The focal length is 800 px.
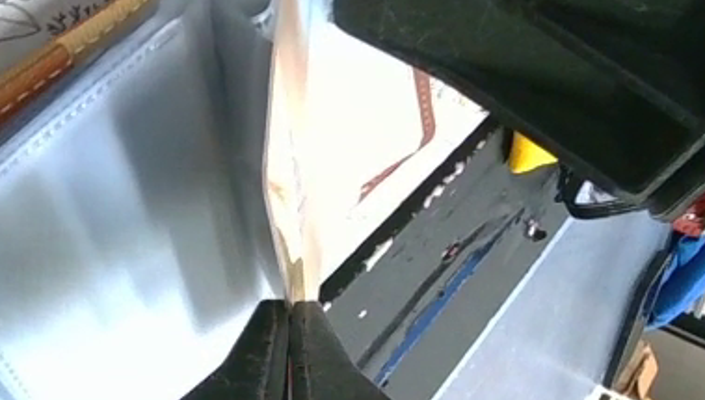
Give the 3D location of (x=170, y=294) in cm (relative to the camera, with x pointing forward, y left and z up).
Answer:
(15.9, 3.7, -1.9)

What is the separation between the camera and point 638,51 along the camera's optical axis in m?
0.16

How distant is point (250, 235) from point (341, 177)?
49mm

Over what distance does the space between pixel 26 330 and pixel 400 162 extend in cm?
14.3

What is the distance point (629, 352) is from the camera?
33.54 inches

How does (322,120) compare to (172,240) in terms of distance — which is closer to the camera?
(172,240)

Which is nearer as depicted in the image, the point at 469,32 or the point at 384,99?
the point at 469,32

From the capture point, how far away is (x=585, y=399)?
2.593 ft

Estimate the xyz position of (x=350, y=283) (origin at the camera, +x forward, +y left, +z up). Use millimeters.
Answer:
(254, 1, -26)

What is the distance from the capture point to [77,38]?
12.7 centimetres

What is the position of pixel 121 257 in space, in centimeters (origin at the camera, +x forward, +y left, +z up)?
(14.4, 4.2, -1.1)

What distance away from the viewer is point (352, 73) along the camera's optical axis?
0.656 ft

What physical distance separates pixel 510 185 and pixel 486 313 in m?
0.07

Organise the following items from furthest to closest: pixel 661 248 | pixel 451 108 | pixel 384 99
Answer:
1. pixel 661 248
2. pixel 451 108
3. pixel 384 99

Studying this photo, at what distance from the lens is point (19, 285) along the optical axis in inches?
4.94

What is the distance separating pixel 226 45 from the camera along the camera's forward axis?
14.9 centimetres

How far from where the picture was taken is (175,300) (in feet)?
0.53

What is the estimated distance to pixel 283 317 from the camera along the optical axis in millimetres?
132

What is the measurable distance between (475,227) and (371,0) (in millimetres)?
181

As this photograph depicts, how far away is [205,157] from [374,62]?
68 millimetres

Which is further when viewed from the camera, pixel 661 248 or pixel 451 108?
pixel 661 248

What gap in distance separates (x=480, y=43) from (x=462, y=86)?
11 mm

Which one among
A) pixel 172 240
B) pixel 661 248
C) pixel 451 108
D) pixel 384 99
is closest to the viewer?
pixel 172 240
